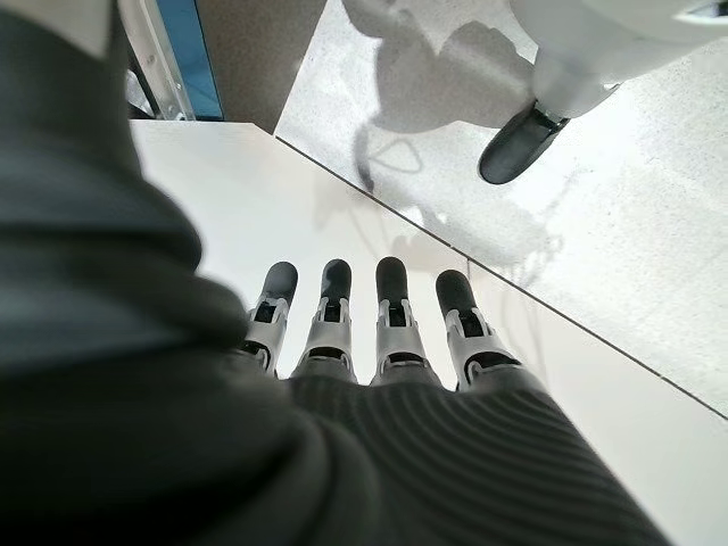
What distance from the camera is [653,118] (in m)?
0.46

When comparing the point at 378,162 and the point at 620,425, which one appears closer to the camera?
the point at 620,425

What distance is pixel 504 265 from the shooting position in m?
0.58

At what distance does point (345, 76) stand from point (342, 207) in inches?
10.52

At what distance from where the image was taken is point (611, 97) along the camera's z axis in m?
0.47

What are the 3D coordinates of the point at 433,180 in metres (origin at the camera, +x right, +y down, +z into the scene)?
(0.169, -0.163, 0.578)

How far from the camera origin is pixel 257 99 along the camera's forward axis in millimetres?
599

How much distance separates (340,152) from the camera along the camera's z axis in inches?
23.81

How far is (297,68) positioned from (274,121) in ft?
0.30

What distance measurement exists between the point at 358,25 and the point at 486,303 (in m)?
0.46

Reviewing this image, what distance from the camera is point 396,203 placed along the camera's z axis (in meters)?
0.61

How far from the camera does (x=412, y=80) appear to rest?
526mm

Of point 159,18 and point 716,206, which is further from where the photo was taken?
point 716,206

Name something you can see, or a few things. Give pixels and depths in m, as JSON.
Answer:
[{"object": "pale grey speckled floor", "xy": [636, 195], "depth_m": 0.498}]

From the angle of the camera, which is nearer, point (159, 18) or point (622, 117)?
point (159, 18)

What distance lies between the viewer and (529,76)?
47.5 centimetres

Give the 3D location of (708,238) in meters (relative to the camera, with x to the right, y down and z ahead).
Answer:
(0.548, -0.055, 0.484)

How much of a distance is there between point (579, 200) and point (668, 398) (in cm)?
29.3
